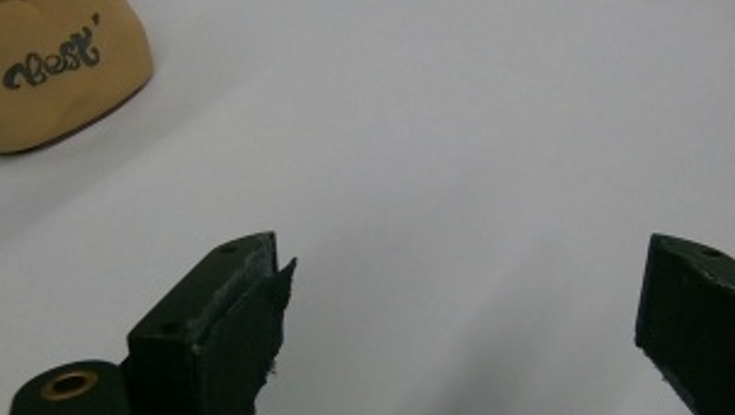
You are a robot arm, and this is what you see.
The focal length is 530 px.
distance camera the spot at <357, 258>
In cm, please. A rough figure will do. 19 cm
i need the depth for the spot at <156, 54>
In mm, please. 255 mm
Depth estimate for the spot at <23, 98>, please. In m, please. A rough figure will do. 0.20 m
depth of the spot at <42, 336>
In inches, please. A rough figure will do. 7 in
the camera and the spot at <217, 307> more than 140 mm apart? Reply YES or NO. NO
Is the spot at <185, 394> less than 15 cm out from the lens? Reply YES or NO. YES
